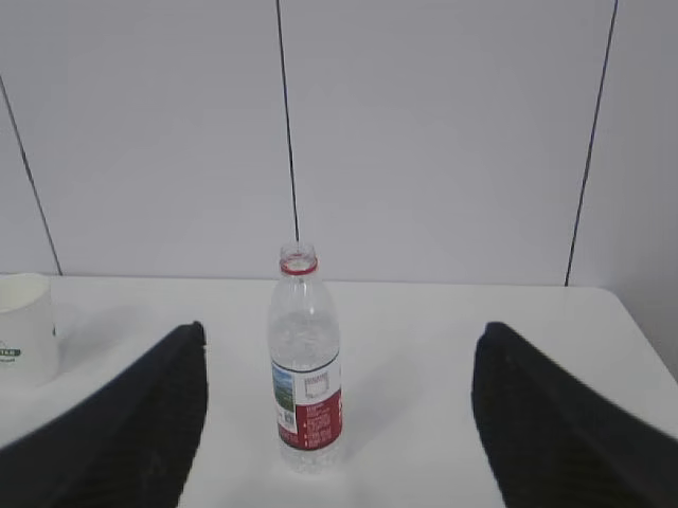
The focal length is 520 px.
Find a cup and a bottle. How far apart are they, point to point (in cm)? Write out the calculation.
Cup: at (24, 327), depth ≈ 57.8 cm
Bottle: at (305, 360), depth ≈ 43.9 cm
Gap in the image plane ≈ 31.8 cm
Depth gap = 57.8 − 43.9 = 13.9 cm
Straight-line distance = √(gap in the image plane² + depth gap²) = √(31.8² + 13.9²) = 34.7 cm
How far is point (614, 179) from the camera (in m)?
0.700
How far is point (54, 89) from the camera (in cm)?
71.1
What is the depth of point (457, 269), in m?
0.778
